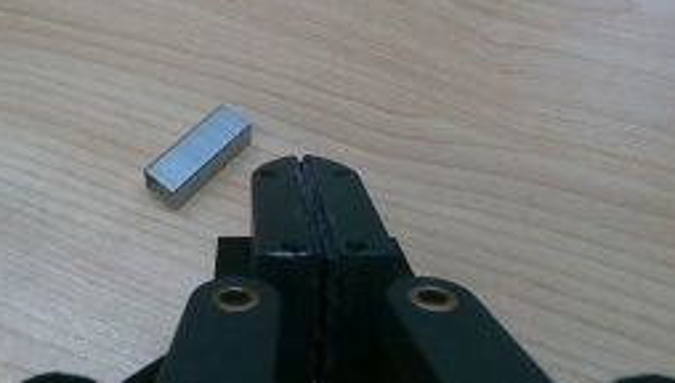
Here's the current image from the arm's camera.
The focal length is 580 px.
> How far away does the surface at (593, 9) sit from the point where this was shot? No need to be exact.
0.25 meters.
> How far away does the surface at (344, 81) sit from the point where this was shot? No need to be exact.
0.21 meters.
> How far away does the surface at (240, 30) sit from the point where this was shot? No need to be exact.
0.21 meters.
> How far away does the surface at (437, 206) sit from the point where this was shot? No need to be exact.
0.18 meters.
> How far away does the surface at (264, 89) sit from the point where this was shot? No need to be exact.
0.20 meters.
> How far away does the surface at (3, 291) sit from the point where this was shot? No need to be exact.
0.15 meters.
